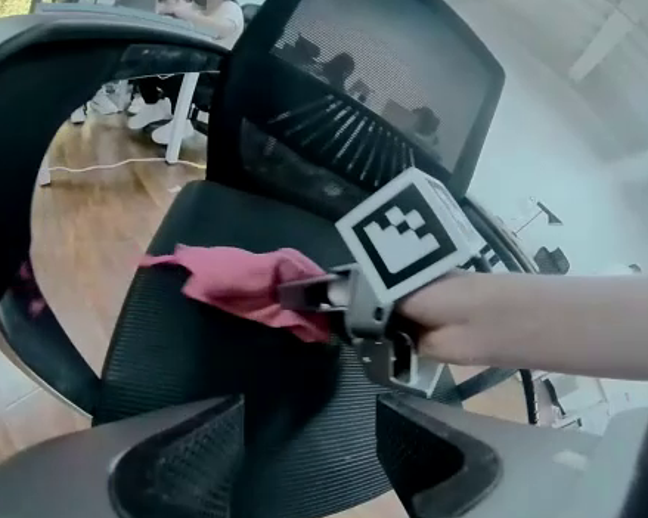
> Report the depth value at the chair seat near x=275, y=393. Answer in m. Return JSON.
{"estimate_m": 0.174}
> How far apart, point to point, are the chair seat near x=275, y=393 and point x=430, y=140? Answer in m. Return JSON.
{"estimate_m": 0.468}
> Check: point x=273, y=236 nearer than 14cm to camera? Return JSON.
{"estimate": false}
